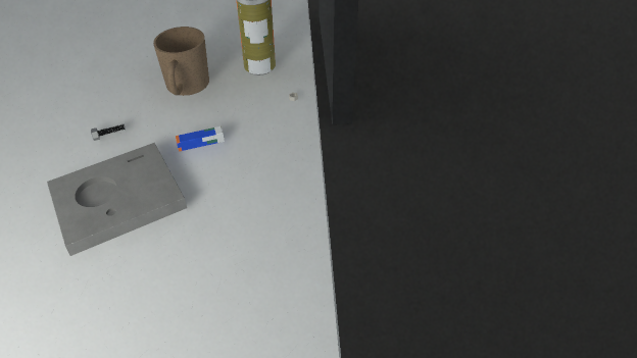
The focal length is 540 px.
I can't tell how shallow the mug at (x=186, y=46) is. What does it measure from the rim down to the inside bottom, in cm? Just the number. 7.6
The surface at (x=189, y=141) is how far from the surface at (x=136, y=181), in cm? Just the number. 9.7
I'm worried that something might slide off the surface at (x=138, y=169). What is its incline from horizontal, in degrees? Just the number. 0
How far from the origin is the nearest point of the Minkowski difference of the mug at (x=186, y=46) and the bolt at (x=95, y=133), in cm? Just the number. 8.4
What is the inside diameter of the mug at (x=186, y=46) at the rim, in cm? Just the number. 7.1
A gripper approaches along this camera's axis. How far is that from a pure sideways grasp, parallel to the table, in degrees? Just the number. 46
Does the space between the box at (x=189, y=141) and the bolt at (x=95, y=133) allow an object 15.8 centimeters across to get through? no
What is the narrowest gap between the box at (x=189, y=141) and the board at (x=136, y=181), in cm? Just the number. 2.7
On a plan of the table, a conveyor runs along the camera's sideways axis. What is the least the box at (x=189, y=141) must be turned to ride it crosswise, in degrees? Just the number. 72
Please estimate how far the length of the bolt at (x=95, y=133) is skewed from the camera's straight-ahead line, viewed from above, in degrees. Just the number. 67
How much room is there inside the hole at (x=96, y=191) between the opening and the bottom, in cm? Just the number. 0.9
